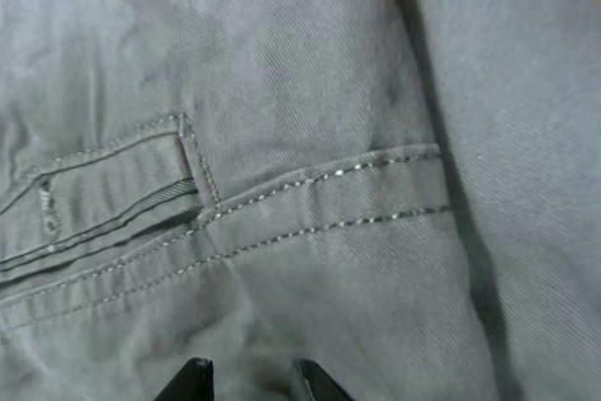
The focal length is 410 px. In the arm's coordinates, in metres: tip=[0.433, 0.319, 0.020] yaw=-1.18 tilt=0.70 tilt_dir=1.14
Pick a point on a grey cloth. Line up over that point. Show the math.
Grey cloth: at (250, 184)
Where the gripper would land: (292, 356)
Error right in the image ≈ -0.010 m
Error up in the image ≈ 0.049 m
Image right, in the arm's axes = (cos(yaw), sin(yaw)) = (cos(-1.18), sin(-1.18)) = (0.381, -0.925)
Image up, in the arm's axes = (-sin(yaw), cos(yaw)) = (0.925, 0.381)
Move = error right × image right + error up × image up = -0.010 × (0.381, -0.925) + 0.049 × (0.925, 0.381) = (0.042, 0.028) m
Target = tip + move = (0.433, 0.319) + (0.042, 0.028) = (0.475, 0.347) m
Distance to move = √(0.042² + 0.028²) = 0.050 m
Lined up before moving (within 0.02 m)? 0.050 ≥ 0.02, so no
